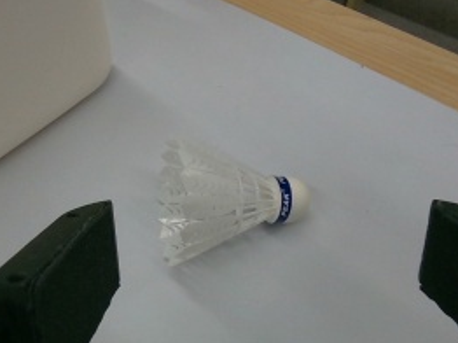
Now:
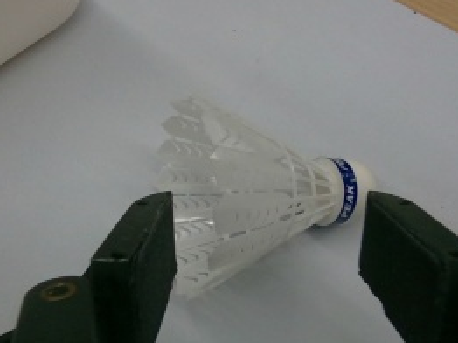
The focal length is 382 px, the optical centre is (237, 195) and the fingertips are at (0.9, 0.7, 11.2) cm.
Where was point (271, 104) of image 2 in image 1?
[244, 138]
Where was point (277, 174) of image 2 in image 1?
[228, 186]
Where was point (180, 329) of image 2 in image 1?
[170, 295]
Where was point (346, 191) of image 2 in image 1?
[283, 197]
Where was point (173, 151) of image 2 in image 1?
[170, 174]
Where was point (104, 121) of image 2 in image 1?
[123, 156]
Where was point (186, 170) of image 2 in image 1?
[178, 186]
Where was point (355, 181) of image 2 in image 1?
[290, 190]
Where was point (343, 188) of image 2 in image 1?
[280, 195]
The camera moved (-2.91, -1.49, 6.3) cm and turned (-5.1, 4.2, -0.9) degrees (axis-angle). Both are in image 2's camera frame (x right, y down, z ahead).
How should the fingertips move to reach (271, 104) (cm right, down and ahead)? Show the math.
Same point in image 1: (244, 138)
Lens distortion: small
Corrected for the turn = (244, 138) rotated by (5.1, -4.2, 0.9) degrees = (217, 102)
Shift in x = 217 - 271 = -54 px
Pixels from centre = 217 - 237 = -20 px
Depth = (focal length · move right - pixels from centre · move ahead) / shift = (382 · (-2.91) - (-20) · 6.3) / (-54) = (-1111.62 - (-126)) / (-54) = -985.62 / (-54) = 18.3 cm
Right of the camera = (x - centre x) · depth / focal length = (271 - 237) · 18.3 / 382 = 1.6 cm
Down from the camera = (y - centre y) · depth / focal length = (104 - 195) · 18.3 / 382 = -4.4 cm
Offset = (right, down, depth) - fingertips = (1.6, -4.4, 18.3) - (0.9, 0.7, 11.2) = (0.7, -5.1, 7.1) cm
Is that point where the fingertips would close? no
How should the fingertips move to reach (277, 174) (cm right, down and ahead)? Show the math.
Same point in image 1: (228, 186)
Lens distortion: small
Corrected for the turn = (228, 186) rotated by (5.1, -4.2, 0.9) degrees = (200, 151)
Shift in x = 200 - 277 = -77 px
Pixels from centre = 200 - 237 = -37 px
Depth = (focal length · move right - pixels from centre · move ahead) / shift = (382 · (-2.91) - (-37) · 6.3) / (-77) = (-1111.62 - (-233.1)) / (-77) = -878.52 / (-77) = 11.4 cm
Right of the camera = (x - centre x) · depth / focal length = (277 - 237) · 11.4 / 382 = 1.2 cm
Down from the camera = (y - centre y) · depth / focal length = (174 - 195) · 11.4 / 382 = -0.6 cm
Offset = (right, down, depth) - fingertips = (1.2, -0.6, 11.4) - (0.9, 0.7, 11.2) = (0.3, -1.3, 0.2) cm
Is that point where the fingertips would close? maybe
